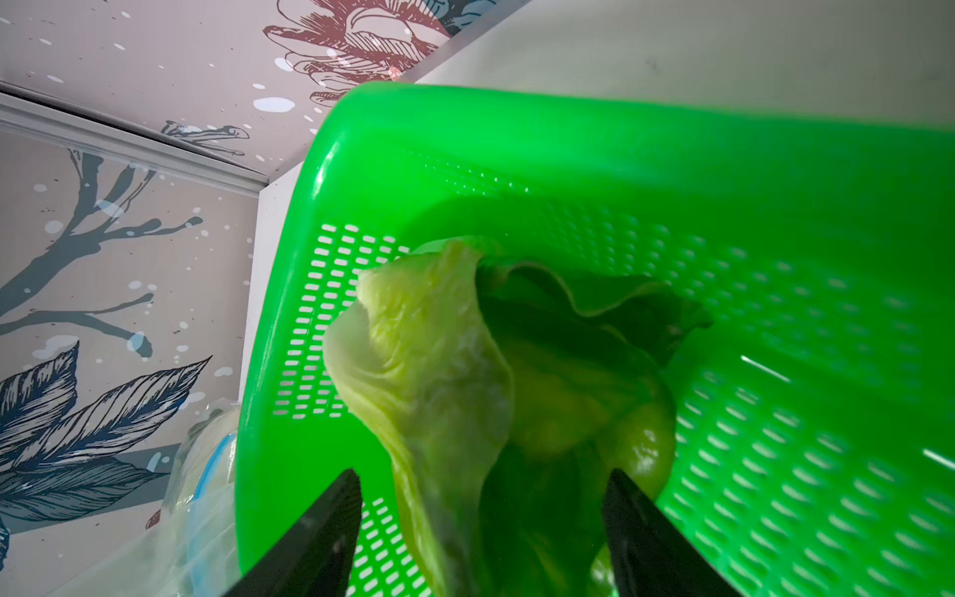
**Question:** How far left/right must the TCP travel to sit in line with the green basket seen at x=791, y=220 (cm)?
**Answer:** 4.8 to the right

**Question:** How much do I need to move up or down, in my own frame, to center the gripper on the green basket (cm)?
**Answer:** 7.4 up

